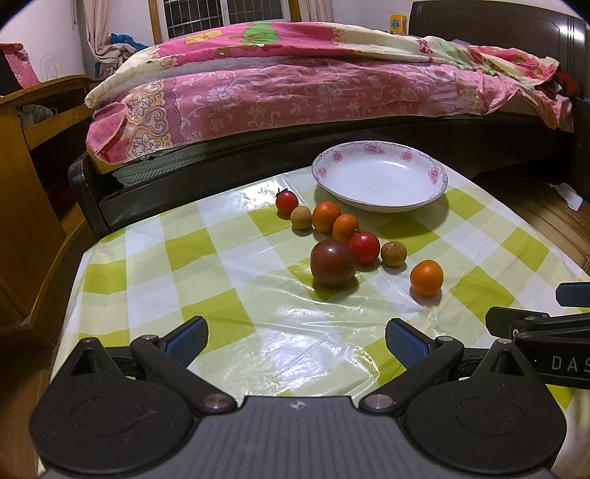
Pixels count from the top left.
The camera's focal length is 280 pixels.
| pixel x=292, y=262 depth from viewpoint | 277 mm. |
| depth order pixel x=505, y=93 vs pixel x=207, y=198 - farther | Pixel x=505, y=93. |
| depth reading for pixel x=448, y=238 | 280 mm. |
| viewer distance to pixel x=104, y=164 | 312 mm. |
